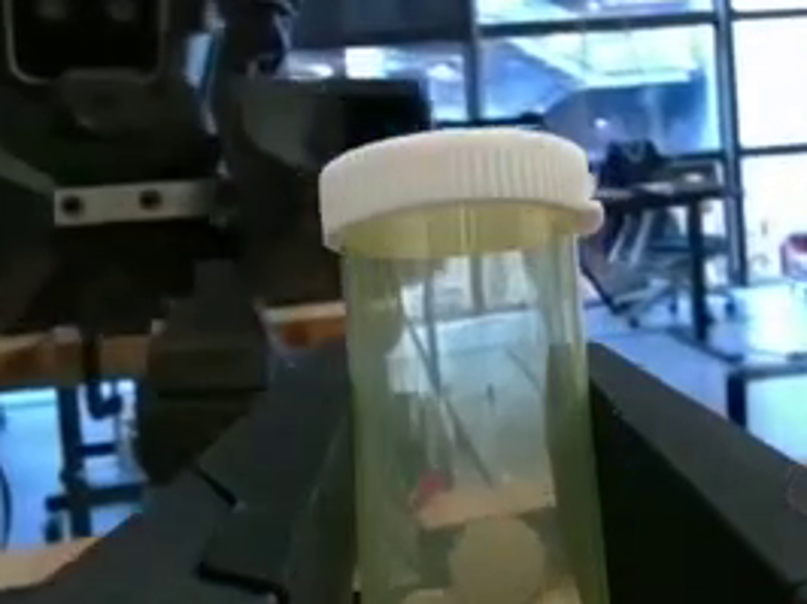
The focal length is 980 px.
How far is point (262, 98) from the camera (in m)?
0.256
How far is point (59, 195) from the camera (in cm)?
24.6
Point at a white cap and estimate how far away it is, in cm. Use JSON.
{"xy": [471, 162], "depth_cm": 8.7}
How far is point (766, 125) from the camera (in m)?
4.305
